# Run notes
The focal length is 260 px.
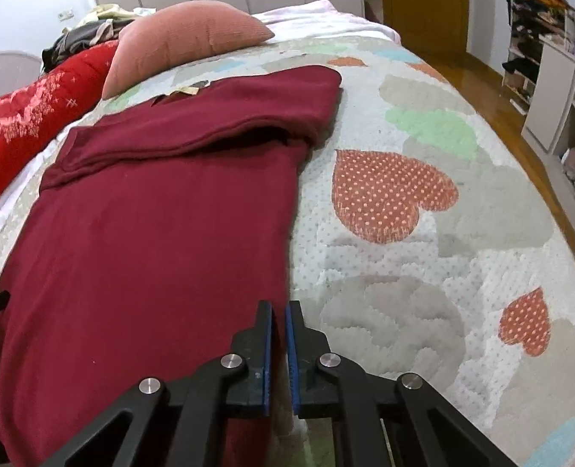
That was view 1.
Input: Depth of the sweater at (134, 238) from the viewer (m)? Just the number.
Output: 0.164
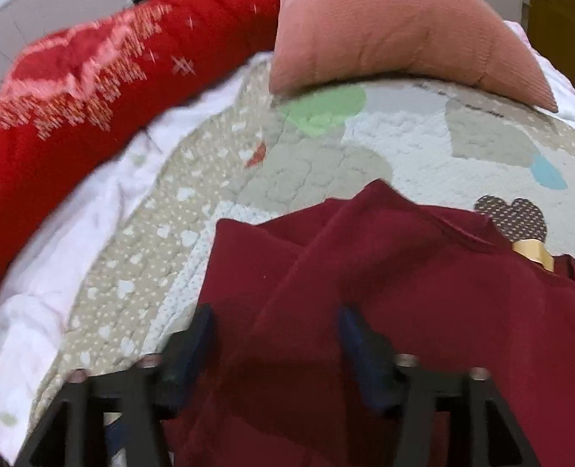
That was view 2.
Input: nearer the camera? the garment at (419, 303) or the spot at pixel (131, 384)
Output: spot at pixel (131, 384)
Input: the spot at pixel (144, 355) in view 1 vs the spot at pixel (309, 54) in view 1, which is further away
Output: spot at pixel (309, 54) in view 1
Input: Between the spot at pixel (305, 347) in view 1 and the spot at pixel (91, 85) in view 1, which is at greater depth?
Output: spot at pixel (91, 85) in view 1
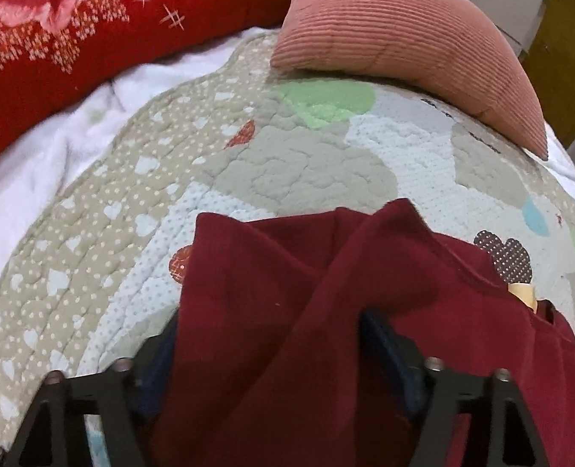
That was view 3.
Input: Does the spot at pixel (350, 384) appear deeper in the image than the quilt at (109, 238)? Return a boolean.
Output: False
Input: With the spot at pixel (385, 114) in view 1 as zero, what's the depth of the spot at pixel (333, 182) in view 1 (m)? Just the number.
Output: -0.050
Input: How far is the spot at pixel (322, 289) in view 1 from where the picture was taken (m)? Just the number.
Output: 0.134
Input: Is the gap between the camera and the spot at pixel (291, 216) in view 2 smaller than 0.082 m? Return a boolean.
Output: False
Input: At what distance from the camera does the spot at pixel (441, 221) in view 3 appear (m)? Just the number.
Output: 0.166
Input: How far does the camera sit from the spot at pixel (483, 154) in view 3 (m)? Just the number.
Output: 0.212
